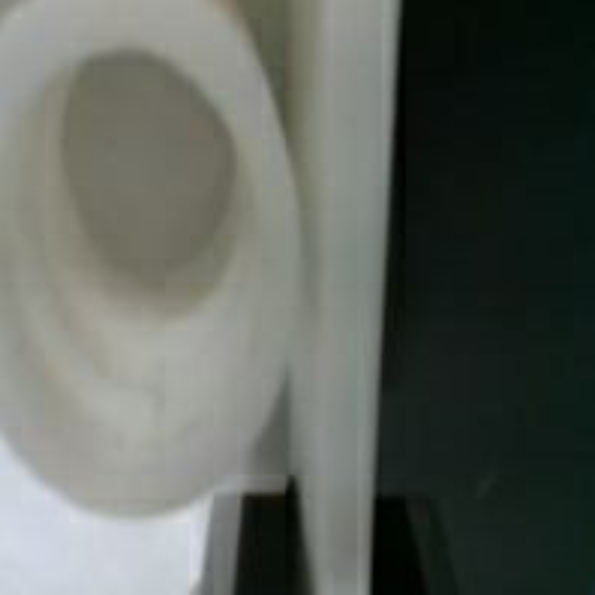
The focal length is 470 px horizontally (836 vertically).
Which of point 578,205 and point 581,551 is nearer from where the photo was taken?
point 578,205

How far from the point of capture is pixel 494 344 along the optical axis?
0.329ft

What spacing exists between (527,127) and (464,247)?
0.054 ft

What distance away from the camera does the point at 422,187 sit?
0.088m

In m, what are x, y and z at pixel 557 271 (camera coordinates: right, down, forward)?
(0.053, -0.003, 0.098)

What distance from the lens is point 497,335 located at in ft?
0.327

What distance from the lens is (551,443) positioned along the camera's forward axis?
11.1 centimetres

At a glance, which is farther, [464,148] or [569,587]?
[569,587]

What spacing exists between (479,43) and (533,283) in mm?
32

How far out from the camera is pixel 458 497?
0.110m

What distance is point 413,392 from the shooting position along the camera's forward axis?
0.100 m

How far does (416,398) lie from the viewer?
0.330 feet

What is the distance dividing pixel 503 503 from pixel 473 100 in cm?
5.7

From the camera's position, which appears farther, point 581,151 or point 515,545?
point 515,545

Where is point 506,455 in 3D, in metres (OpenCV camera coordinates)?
(0.047, 0.020, 0.109)

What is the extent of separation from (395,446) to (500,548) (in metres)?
0.035

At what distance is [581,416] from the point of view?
4.34 inches
